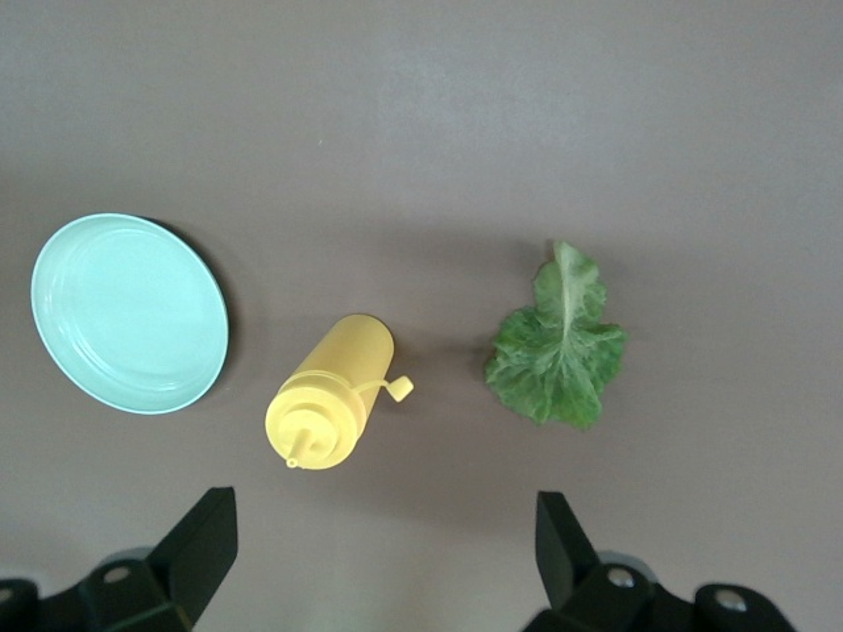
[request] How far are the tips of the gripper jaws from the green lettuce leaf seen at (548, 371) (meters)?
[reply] 0.317 meters.
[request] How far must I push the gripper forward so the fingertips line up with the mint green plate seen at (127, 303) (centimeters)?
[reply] 34.3 centimeters.
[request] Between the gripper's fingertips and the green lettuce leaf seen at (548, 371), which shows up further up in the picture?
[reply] The green lettuce leaf seen at (548, 371).
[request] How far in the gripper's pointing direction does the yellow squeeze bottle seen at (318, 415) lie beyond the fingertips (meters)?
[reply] 0.155 meters.
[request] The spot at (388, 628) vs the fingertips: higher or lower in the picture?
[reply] Lower.
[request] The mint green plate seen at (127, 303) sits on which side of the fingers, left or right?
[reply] Left.
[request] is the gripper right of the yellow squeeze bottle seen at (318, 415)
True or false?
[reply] True.
